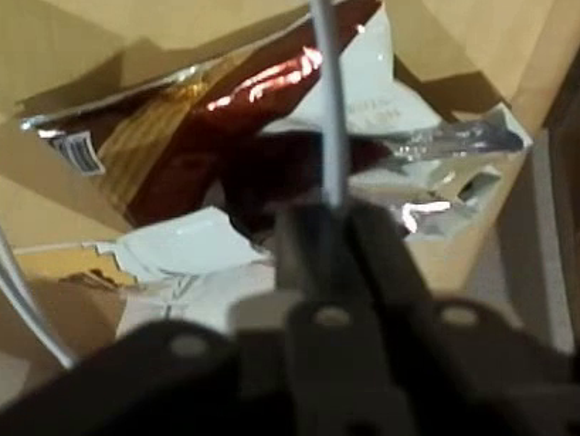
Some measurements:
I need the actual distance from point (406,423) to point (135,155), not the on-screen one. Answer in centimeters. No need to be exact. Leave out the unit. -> 57
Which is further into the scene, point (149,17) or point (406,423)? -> point (149,17)
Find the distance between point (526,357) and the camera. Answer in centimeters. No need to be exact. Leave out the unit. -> 13
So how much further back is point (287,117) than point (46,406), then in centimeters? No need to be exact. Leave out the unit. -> 50
